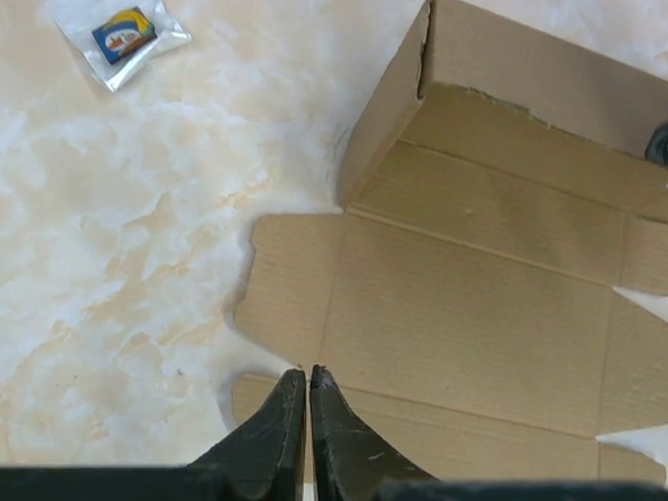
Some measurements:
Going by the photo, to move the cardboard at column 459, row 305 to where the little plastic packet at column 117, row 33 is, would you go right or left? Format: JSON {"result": "left"}
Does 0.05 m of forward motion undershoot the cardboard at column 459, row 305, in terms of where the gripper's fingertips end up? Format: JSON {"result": true}
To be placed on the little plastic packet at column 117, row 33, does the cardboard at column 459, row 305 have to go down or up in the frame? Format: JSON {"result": "up"}
